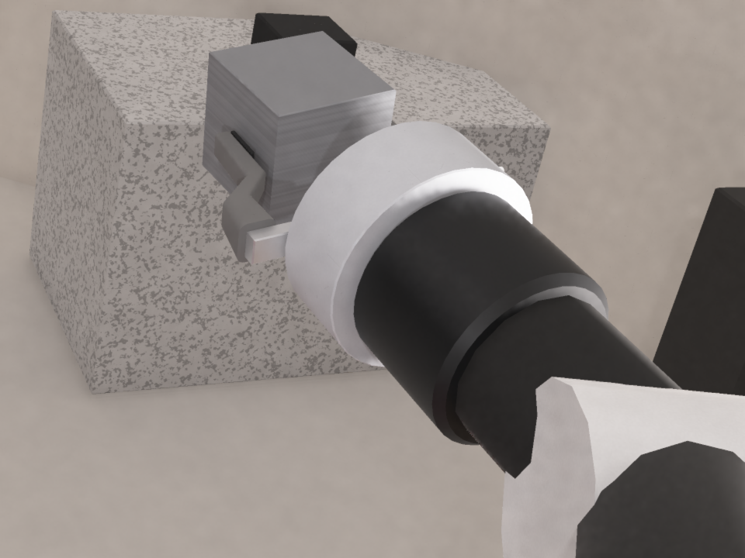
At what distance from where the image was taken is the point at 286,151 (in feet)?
1.613

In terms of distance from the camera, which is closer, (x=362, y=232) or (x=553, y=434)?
(x=553, y=434)

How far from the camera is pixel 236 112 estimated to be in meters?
0.506

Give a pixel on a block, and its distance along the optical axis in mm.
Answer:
(291,111), 483 mm

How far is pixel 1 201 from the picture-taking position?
3068 millimetres

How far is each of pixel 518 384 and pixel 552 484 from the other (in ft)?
0.120

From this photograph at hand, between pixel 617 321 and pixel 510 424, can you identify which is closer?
pixel 510 424

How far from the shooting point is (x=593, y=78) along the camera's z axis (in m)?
2.787

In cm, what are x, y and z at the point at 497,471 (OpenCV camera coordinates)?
(23.6, 36.5, 254.9)

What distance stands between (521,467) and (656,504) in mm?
96

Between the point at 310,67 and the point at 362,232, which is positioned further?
the point at 310,67

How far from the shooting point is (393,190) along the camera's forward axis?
1.416 ft

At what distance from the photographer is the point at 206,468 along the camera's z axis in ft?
7.799

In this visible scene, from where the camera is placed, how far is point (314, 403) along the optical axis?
262.2cm

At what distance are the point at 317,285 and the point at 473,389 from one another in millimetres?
71

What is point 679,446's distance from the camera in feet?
1.141

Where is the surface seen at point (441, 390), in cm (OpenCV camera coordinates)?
(2.1, 3.4, 41.0)

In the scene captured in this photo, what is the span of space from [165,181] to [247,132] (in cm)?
185.1
